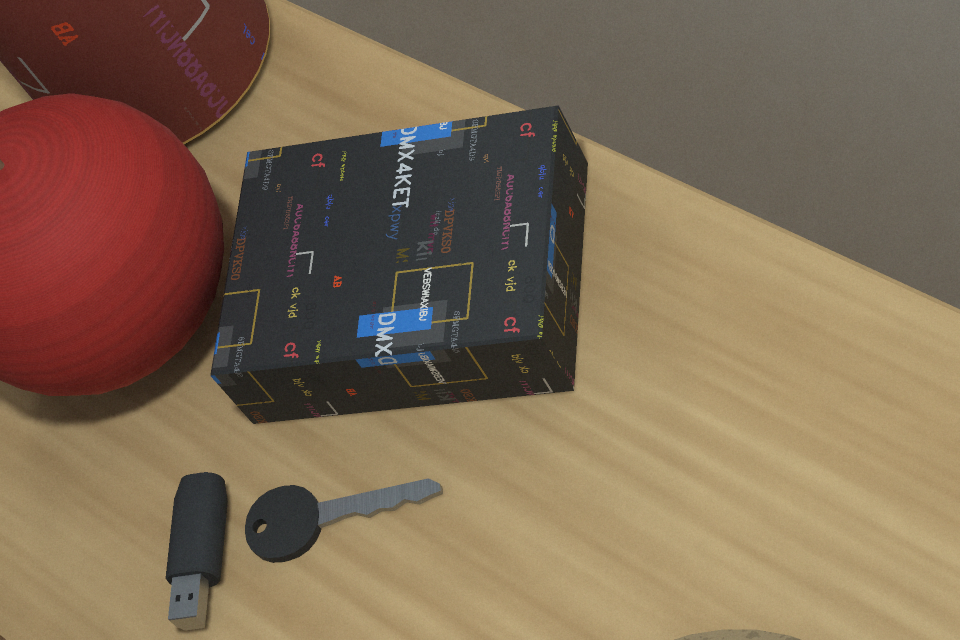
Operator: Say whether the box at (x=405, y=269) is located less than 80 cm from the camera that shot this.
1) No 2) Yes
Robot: 2
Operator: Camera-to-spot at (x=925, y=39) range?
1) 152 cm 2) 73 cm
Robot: 2
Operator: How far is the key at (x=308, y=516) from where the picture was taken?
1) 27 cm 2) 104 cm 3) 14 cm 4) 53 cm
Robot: 4
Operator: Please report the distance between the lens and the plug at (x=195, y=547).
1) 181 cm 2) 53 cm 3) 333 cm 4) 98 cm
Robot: 2
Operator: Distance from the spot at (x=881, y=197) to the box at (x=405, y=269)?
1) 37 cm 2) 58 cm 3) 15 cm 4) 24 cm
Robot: 1
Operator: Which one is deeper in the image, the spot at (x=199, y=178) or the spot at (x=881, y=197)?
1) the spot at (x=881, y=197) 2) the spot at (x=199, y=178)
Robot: 1
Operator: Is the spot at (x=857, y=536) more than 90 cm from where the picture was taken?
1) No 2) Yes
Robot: 1
